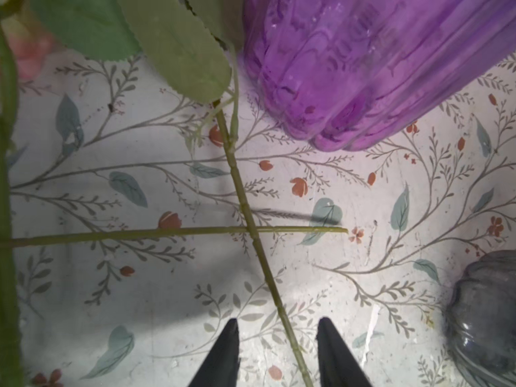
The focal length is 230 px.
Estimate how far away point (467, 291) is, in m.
0.153
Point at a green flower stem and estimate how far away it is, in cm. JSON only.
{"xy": [229, 145], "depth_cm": 13.3}
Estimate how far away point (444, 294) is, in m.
0.166
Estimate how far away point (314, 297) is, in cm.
14.2
